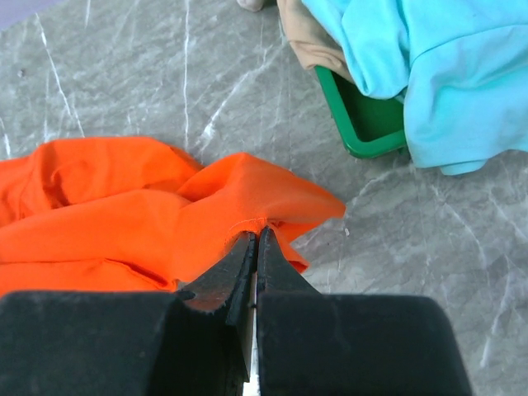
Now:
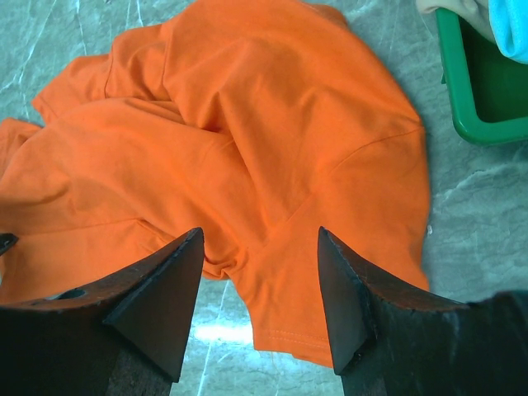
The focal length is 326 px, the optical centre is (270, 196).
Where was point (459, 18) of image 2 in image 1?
[332, 72]
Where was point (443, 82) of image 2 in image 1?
[331, 118]
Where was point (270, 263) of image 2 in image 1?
hidden
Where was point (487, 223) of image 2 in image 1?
[386, 218]
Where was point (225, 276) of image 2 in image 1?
hidden
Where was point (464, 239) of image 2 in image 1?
[373, 234]
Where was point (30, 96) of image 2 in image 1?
out of view
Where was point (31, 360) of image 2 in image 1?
on the gripper
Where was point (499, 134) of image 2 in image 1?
[375, 149]
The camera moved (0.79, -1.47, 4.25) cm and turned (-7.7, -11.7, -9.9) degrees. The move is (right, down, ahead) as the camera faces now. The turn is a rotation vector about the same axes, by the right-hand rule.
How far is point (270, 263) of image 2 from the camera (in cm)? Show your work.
In image 1: hidden, so can't triangulate
Depth by eye ≈ 29.7 cm
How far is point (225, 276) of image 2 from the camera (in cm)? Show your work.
In image 1: hidden, so can't triangulate
Depth by eye ≈ 31.5 cm
